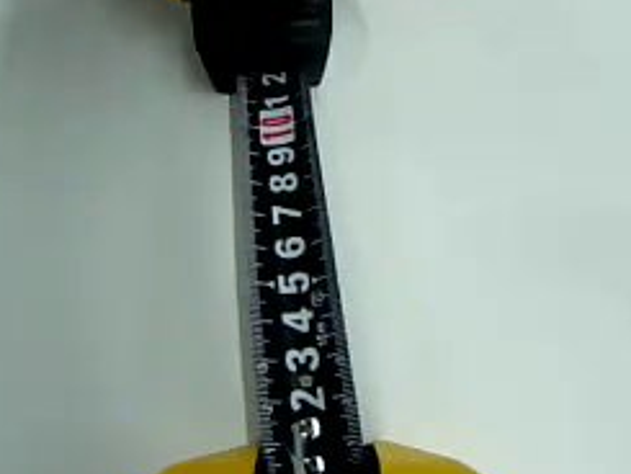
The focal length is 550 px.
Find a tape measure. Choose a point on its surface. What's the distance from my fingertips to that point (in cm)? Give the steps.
Where the fingertips would meet: pixel (337, 443), depth ≈ 12.5 cm
Tape measure: pixel (307, 426), depth ≈ 11.6 cm
Ahead = object depth - fingertip depth = 11.6 - 12.5 = -0.9 cm
Right of the fingertips ≈ -0.7 cm
Down from the fingertips ≈ -0.9 cm
Total distance = √(ahead² + right² + down²) = √((-0.9)² + (-0.7)² + (-0.9)²) = 1.5 cm
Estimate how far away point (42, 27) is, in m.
0.205
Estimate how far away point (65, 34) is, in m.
0.202
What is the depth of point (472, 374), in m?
0.135
